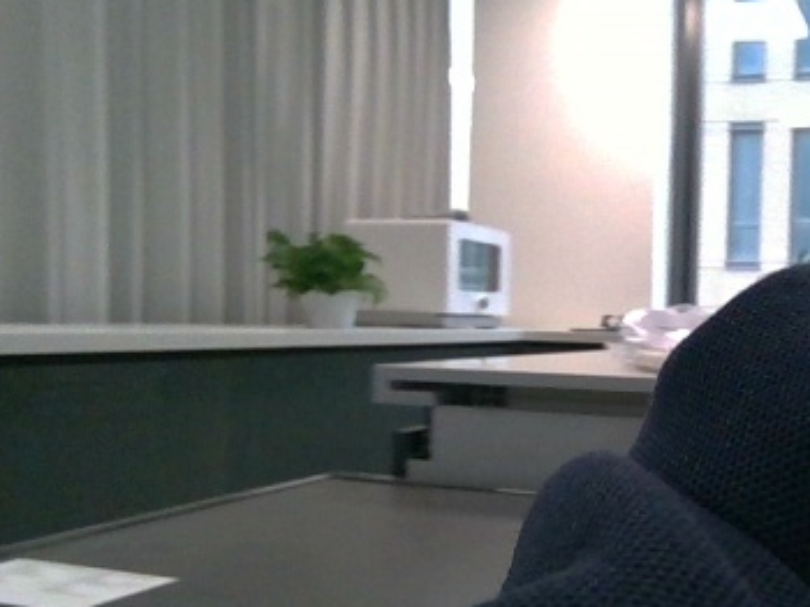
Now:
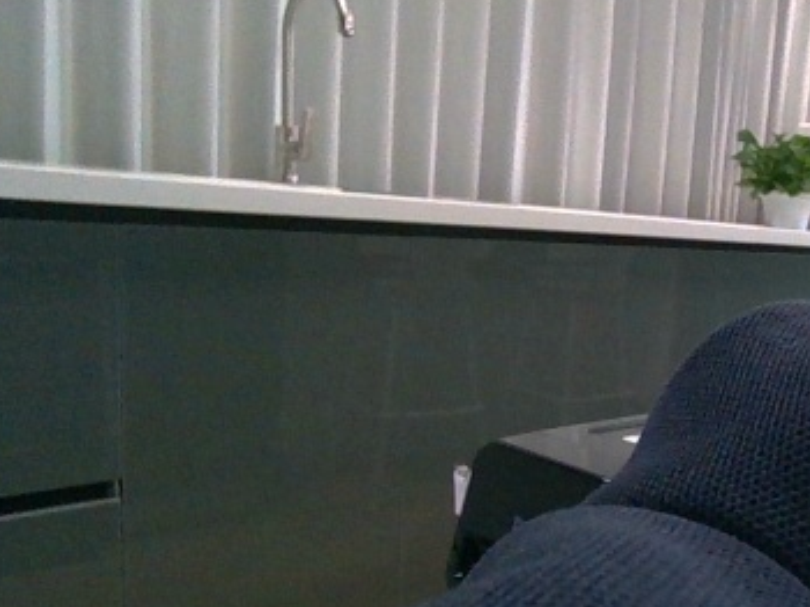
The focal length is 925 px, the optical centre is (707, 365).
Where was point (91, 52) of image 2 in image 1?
out of view
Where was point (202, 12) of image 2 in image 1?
out of view
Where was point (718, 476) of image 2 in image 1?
on the gripper
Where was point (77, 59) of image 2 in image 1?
out of view
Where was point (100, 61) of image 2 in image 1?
out of view
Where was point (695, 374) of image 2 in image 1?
on the gripper
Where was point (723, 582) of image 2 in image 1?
on the gripper
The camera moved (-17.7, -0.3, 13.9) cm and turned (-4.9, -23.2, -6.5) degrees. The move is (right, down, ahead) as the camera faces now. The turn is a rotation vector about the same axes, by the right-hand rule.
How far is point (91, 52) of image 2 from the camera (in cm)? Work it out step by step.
Match in image 1: out of view, so can't triangulate
Depth: about 168.7 cm
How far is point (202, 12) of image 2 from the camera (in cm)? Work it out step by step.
Match in image 1: out of view, so can't triangulate
Depth: about 183.4 cm
